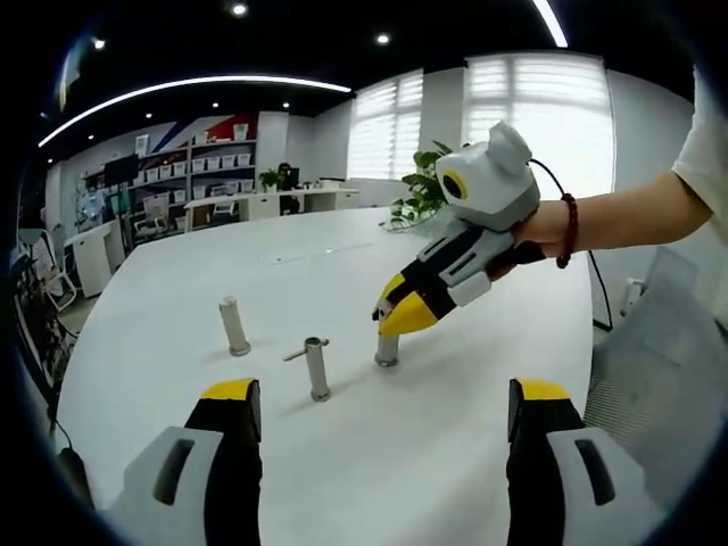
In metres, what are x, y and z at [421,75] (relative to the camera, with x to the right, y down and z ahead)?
(0.616, -2.894, 2.506)

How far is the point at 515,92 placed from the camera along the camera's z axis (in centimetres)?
168.6

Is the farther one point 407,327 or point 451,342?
point 451,342

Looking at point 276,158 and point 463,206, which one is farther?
point 276,158

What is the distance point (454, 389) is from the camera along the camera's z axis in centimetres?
20.8

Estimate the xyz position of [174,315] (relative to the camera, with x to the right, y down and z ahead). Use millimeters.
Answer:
(-315, 60, 266)

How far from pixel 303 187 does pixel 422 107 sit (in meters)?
2.23

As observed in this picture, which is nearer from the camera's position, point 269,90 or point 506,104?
point 506,104

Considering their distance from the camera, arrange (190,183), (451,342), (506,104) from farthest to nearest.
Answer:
(190,183) > (506,104) > (451,342)

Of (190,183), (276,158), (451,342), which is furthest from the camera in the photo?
(276,158)

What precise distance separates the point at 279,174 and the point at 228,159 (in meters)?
2.14

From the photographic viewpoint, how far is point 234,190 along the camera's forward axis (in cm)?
419.7

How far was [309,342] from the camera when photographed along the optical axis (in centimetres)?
17.4

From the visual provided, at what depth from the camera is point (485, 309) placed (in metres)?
0.35

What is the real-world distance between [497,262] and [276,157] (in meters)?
5.65

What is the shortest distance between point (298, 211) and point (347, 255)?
3.78 m

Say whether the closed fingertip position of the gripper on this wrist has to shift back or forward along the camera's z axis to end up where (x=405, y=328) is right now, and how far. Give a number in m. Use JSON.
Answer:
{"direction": "forward", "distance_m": 0.076}

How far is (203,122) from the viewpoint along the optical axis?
10.795 ft

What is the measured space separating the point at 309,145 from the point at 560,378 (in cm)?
618.9

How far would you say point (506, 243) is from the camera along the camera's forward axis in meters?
0.16

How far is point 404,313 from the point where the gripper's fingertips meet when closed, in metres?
0.08

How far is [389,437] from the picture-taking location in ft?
0.52

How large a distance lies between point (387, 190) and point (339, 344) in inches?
139.95

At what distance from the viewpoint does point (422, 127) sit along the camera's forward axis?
273.0cm

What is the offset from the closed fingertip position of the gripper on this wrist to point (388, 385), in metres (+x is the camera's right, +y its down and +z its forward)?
(0.006, 0.045, 0.098)

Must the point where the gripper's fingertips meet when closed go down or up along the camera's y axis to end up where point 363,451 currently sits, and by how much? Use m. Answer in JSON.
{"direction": "down", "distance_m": 0.073}

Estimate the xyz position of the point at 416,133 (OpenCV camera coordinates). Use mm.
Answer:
(533, -1994, 2888)
